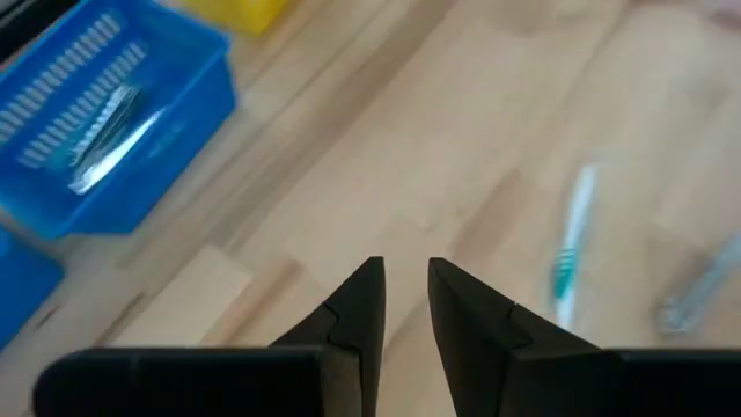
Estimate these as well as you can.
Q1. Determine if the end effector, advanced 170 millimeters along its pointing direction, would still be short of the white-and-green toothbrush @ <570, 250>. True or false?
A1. False

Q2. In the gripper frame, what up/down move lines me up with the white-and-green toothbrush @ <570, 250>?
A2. Down: 47 millimeters

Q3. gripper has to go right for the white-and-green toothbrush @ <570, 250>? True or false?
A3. True

